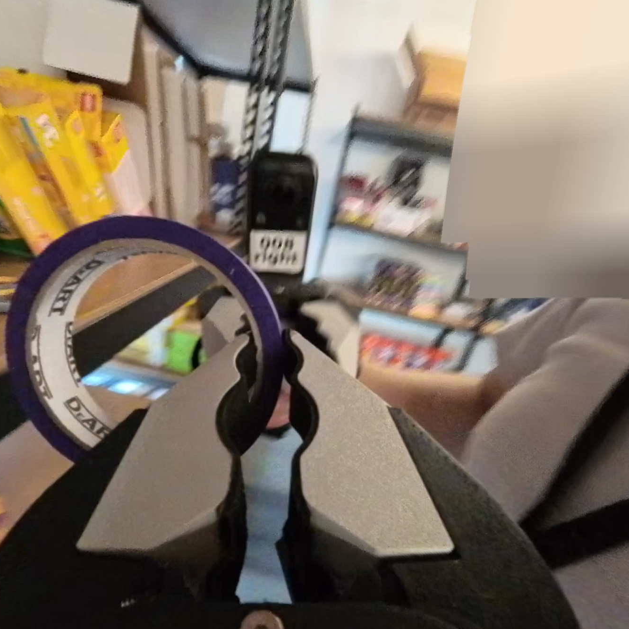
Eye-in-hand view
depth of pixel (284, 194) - 26.1 centimeters.
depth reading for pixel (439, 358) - 310.9 centimeters.
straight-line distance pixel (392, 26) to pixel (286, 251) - 326.5 centimeters.
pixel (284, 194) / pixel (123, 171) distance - 42.7 centimeters.
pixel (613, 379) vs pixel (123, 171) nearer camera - Pixel (613, 379).
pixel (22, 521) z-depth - 5.8 centimeters.
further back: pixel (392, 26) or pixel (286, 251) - Pixel (392, 26).
